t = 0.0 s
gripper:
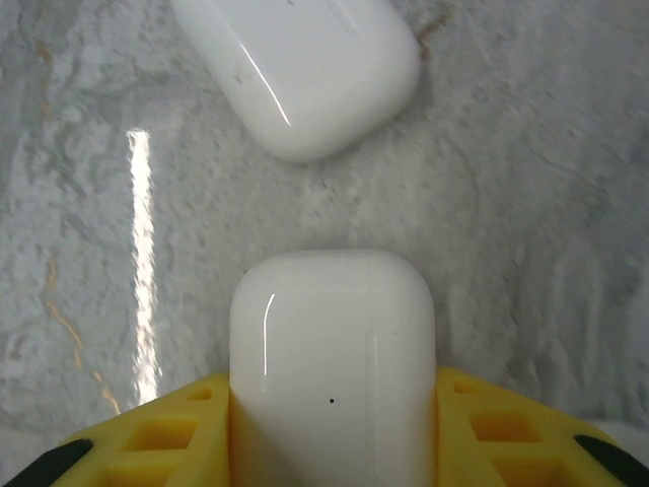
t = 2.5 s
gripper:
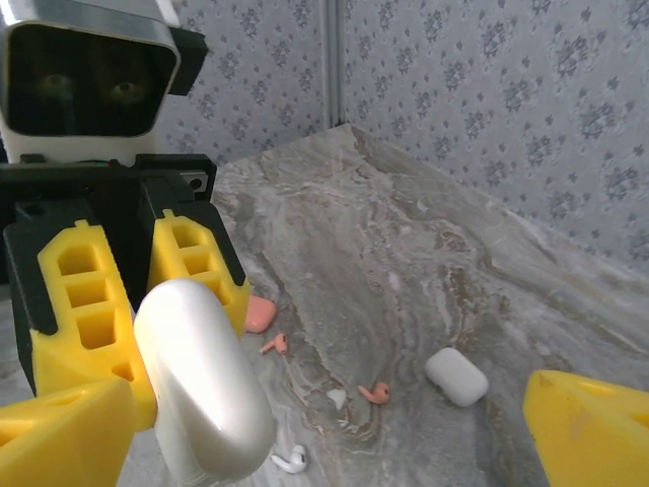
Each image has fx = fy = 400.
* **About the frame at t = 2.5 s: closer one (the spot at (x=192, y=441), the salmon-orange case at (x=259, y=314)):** the spot at (x=192, y=441)
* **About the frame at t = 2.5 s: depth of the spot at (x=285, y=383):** 0.417 metres
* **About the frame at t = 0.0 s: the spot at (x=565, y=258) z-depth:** 0.104 metres
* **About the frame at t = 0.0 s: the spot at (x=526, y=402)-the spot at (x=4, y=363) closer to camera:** the spot at (x=526, y=402)
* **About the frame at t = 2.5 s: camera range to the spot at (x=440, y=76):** 0.668 metres
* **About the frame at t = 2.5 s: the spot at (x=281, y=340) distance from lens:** 0.445 metres
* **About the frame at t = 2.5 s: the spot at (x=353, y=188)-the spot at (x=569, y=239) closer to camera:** the spot at (x=569, y=239)
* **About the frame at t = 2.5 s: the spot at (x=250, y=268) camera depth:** 0.552 metres
